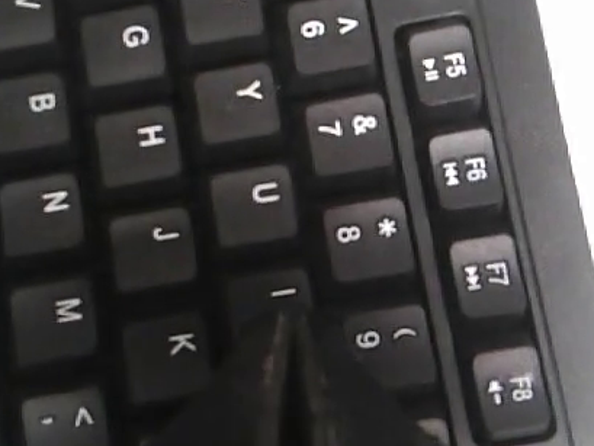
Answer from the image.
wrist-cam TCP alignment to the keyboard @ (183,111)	0.8 in to the left / 1.7 in up
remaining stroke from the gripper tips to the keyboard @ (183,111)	1.2 in
